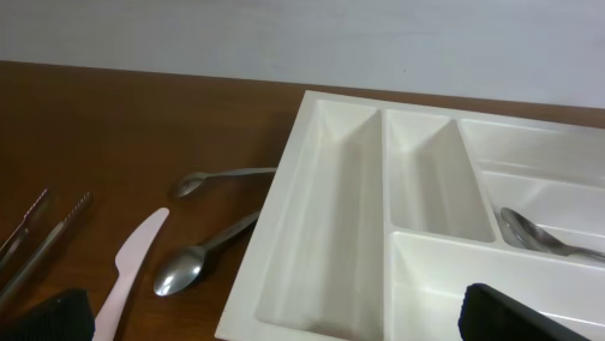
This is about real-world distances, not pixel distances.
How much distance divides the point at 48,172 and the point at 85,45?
0.30m

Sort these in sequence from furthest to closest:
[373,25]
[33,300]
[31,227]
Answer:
1. [373,25]
2. [31,227]
3. [33,300]

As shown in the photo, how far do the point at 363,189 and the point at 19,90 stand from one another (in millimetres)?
500

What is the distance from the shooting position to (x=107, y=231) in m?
0.33

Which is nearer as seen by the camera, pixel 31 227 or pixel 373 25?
pixel 31 227

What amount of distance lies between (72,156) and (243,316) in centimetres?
30.7

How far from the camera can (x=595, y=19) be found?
0.55m

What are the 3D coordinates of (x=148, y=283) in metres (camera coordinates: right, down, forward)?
(-0.116, 0.085, 0.286)

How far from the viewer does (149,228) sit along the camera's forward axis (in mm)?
331

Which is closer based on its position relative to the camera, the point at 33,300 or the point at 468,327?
the point at 468,327

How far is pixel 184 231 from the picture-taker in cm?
33.4

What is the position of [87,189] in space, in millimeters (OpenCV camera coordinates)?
(-211, 18, 369)

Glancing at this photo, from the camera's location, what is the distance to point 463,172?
39.6cm

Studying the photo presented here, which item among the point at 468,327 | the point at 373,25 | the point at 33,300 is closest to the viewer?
the point at 468,327

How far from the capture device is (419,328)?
27.7cm

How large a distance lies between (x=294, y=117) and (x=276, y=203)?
0.800ft

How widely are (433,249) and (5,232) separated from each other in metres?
0.35

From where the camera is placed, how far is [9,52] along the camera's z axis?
0.61 meters

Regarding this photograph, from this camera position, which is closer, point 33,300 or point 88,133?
point 33,300

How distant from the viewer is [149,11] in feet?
1.85

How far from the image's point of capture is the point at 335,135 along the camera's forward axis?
1.565 feet

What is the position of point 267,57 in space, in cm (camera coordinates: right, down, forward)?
(-5.5, -17.4, 59.6)

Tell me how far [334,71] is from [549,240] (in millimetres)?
374
